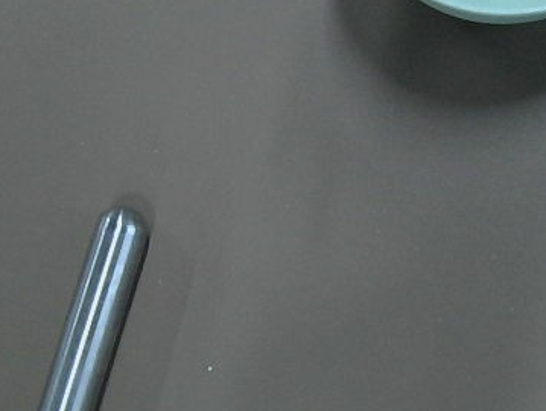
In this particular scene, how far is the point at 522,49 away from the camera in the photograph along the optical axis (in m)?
0.311

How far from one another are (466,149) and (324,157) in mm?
65

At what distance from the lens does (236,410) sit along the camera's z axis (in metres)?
0.330

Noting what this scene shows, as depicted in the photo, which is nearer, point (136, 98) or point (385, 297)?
point (385, 297)

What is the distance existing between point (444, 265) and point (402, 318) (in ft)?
0.101

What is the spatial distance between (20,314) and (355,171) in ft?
0.597

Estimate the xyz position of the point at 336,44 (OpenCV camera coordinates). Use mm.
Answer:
(31, -77, 333)

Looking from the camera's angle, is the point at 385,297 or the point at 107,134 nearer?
the point at 385,297

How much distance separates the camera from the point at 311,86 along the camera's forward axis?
1.098 feet

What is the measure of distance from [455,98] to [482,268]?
0.078m

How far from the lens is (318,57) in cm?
33.5

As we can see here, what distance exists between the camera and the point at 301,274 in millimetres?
328

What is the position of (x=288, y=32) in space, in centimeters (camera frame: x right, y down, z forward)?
(0.7, -8.4, 34.0)

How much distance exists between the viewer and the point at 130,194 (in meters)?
0.353

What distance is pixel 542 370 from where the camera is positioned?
29.8 cm

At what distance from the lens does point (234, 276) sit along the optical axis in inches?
13.23

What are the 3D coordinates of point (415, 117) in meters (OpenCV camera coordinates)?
(0.066, -0.040, 0.321)

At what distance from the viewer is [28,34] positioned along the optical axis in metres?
0.375

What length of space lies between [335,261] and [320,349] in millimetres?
41

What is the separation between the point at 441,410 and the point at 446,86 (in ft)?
0.478

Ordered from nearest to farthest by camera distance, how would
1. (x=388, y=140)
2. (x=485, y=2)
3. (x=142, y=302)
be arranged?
(x=485, y=2)
(x=388, y=140)
(x=142, y=302)

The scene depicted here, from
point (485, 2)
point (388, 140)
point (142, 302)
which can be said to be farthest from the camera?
point (142, 302)

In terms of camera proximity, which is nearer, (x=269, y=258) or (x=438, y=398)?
(x=438, y=398)
